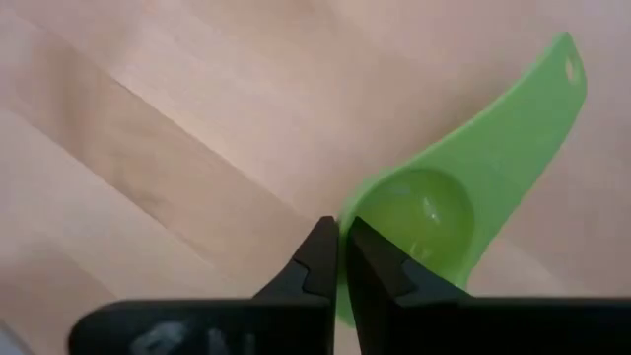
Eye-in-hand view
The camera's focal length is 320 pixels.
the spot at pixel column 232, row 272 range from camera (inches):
6.2
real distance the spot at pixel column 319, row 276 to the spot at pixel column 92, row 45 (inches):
7.1
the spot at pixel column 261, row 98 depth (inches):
6.2
